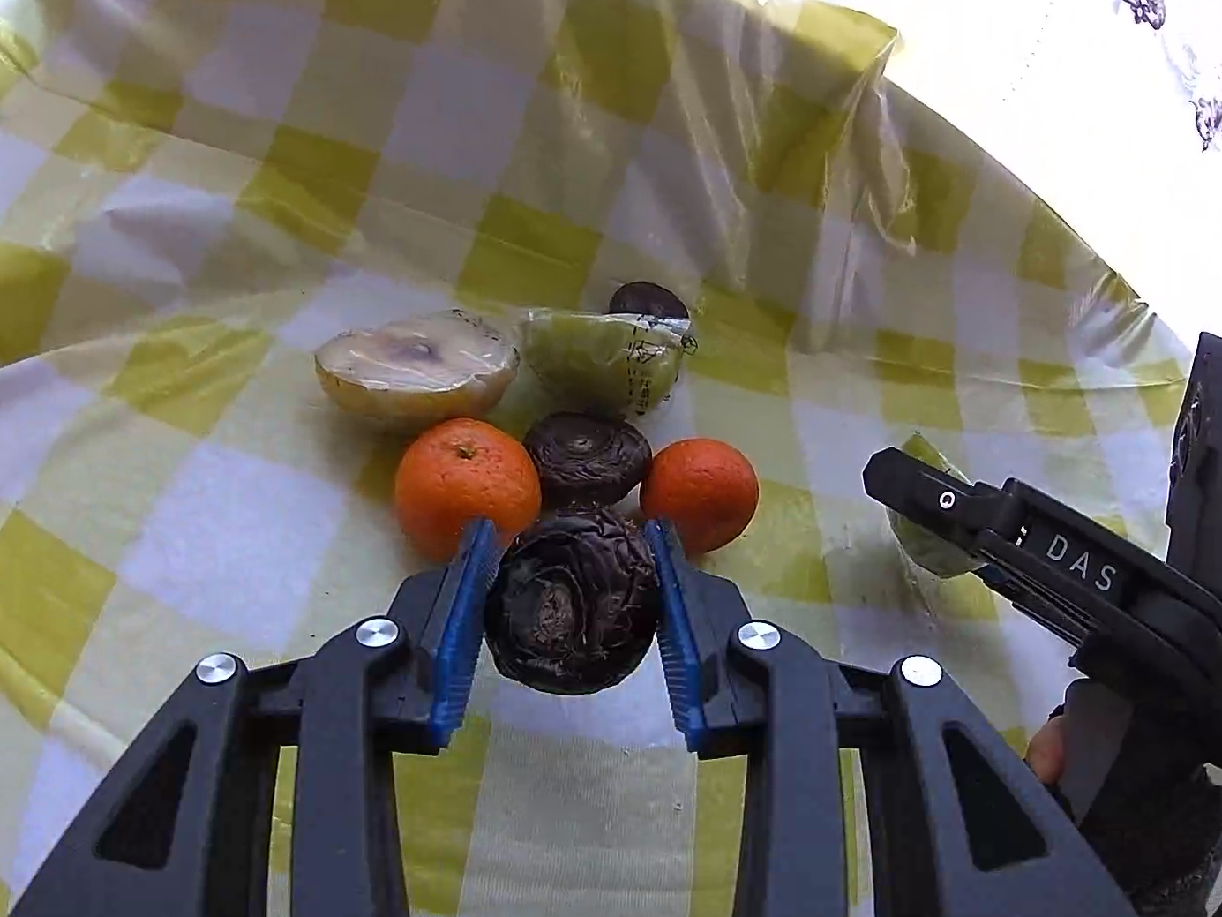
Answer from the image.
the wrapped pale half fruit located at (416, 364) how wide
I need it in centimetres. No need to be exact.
6
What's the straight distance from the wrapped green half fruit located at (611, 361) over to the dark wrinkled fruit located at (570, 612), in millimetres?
94
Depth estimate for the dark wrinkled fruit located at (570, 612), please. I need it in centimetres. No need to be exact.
10
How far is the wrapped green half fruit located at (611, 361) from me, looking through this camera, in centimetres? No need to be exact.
17
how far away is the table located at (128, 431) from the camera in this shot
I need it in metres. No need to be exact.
0.14
